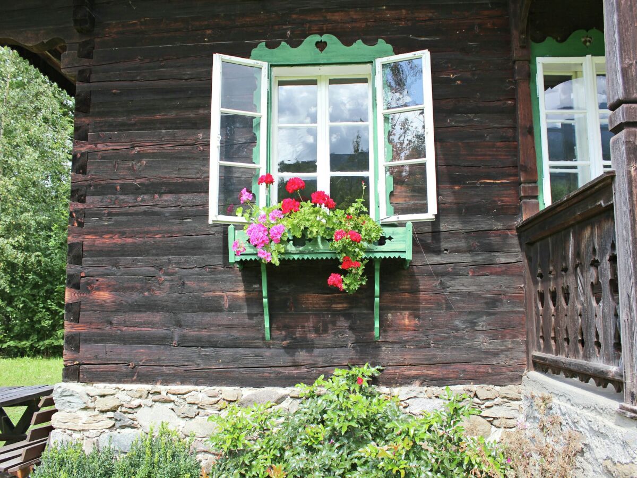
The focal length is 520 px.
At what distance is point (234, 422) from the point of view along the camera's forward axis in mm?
3348

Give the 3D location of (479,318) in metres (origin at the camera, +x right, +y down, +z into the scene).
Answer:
(1.17, 0.57, 3.74)

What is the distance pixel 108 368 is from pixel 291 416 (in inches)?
57.0

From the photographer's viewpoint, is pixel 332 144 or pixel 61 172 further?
pixel 61 172

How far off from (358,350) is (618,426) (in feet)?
5.68

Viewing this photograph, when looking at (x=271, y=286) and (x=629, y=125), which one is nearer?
(x=629, y=125)

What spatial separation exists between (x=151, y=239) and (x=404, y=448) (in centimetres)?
236

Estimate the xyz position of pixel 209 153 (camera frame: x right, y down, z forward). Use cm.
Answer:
(-82, -65, 390)

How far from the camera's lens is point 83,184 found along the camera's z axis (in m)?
4.08

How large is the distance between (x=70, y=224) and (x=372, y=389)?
263 centimetres

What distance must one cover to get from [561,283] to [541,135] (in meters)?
1.25

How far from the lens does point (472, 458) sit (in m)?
3.10

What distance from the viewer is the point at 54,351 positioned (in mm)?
11891

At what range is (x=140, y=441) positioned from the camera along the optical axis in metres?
3.72

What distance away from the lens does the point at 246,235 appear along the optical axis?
3551 millimetres

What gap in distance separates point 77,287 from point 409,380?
8.53 feet

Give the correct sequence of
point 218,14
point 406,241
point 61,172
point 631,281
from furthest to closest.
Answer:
point 61,172 → point 218,14 → point 406,241 → point 631,281

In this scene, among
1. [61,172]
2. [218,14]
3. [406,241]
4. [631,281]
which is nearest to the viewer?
[631,281]

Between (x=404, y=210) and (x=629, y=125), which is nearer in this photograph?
(x=629, y=125)

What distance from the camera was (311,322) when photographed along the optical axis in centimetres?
378

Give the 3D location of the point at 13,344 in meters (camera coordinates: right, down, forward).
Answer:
(-6.70, 2.32, 11.34)

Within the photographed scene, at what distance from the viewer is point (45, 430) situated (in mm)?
3922

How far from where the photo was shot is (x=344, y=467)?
307 centimetres
